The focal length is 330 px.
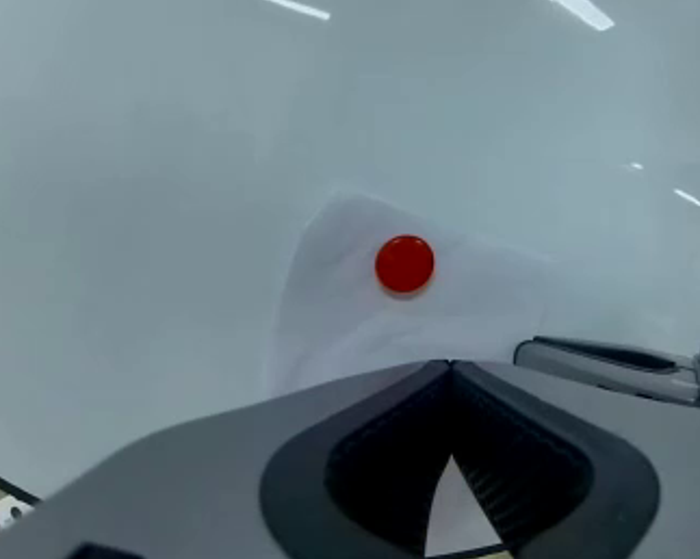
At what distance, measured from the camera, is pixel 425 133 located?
0.143m

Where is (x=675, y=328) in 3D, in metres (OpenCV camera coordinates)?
(0.289, 0.066, 0.212)

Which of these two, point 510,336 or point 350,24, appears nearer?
point 350,24

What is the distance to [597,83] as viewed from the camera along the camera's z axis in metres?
0.131

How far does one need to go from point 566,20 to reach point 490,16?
0.052 metres

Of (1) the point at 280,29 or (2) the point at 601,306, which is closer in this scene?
(1) the point at 280,29

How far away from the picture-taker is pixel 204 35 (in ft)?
0.404

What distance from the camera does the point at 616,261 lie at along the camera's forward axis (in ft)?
0.584

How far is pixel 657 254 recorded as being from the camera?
180mm

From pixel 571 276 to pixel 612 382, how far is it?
0.075 meters

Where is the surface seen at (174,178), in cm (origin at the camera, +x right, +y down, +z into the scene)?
(-8.2, -4.2, 14.7)

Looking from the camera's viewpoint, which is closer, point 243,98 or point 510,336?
point 243,98

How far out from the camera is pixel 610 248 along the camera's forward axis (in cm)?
17.4

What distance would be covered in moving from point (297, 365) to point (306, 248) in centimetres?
6.6

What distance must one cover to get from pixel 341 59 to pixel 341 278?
0.342 feet

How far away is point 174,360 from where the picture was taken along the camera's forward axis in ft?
0.599

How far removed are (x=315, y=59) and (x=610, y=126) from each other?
0.582 ft

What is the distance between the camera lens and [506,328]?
0.188 metres

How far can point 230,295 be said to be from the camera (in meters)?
0.170

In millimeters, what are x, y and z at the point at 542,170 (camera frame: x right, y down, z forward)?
(105, -58, 151)

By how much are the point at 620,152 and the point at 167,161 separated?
0.256m
